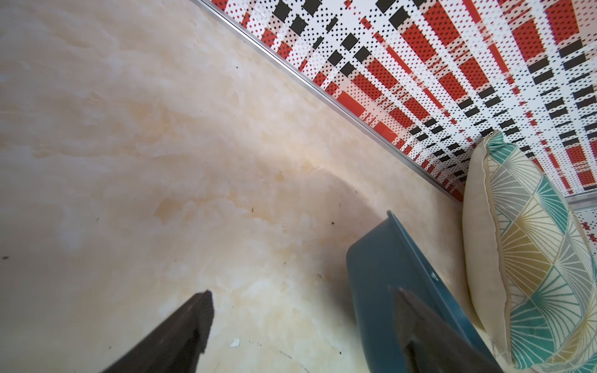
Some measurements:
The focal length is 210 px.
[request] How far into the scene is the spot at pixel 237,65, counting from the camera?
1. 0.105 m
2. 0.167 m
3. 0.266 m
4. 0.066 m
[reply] 3
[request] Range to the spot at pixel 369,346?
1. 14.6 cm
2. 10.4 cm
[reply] 1
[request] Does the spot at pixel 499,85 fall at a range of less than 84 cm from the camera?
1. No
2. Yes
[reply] 2
